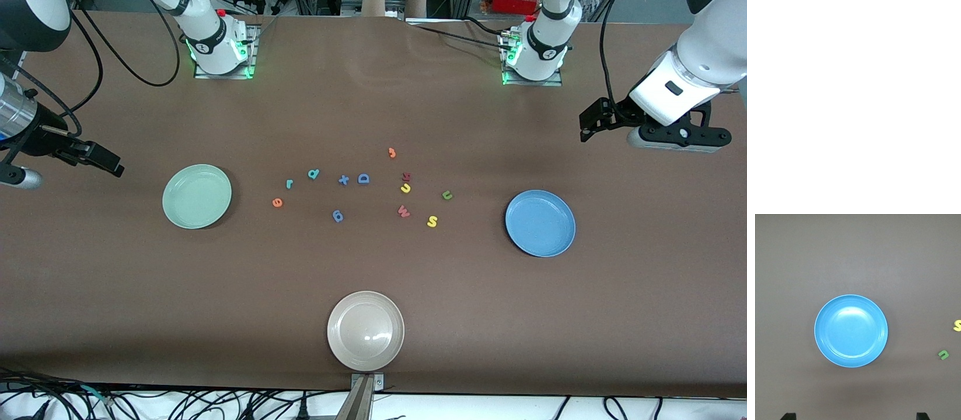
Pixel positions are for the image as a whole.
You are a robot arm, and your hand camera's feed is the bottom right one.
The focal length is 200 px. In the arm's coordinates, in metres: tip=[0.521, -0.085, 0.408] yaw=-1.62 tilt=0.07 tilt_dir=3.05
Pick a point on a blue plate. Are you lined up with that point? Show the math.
Blue plate: pixel (851, 331)
Spot straight below the gripper: (866, 339)
Error right in the image ≈ -0.041 m
Error up in the image ≈ 0.024 m
Image right, in the arm's axes = (cos(yaw), sin(yaw)) = (cos(-1.62), sin(-1.62)) = (-0.049, -0.999)
Image up, in the arm's axes = (-sin(yaw), cos(yaw)) = (0.999, -0.049)
Move = error right · image right + error up · image up = -0.041 · (-0.049, -0.999) + 0.024 · (0.999, -0.049) = (0.026, 0.040) m
Target = tip + move = (0.521, -0.085) + (0.026, 0.040) = (0.547, -0.045) m
Length of the move = √(0.026² + 0.040²) = 0.048 m
Lined up (within 0.02 m)? 0.048 ≥ 0.02, so no
